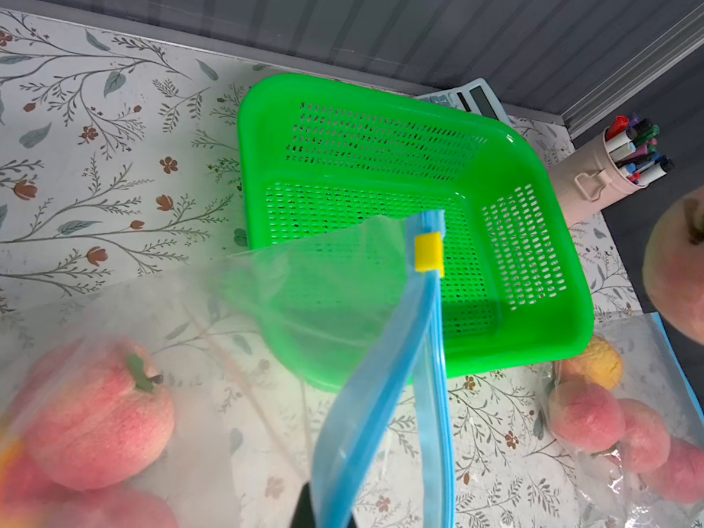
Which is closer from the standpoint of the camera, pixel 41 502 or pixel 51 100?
pixel 41 502

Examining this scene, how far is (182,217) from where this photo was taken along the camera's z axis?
1.194 feet

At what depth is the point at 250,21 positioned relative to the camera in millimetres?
462

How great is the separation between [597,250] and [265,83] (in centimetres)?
60.2

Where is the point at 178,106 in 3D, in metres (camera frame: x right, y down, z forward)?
(-0.180, -0.151, 0.405)

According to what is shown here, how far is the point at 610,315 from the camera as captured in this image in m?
0.637

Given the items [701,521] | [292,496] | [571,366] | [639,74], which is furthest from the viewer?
[639,74]

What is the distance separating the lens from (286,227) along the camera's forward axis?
40.8cm

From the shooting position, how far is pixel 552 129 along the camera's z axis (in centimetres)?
75.7

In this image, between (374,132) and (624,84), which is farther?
(624,84)

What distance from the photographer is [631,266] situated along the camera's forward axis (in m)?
0.752

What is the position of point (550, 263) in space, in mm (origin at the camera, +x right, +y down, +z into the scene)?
(227, 0, 476)

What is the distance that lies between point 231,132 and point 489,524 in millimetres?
465

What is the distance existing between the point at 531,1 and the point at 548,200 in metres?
0.264

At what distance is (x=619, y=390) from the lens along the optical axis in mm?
581

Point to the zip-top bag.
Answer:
(190, 354)

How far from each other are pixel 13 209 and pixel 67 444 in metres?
0.207

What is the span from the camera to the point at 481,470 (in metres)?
0.425

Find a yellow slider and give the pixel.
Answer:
(428, 253)
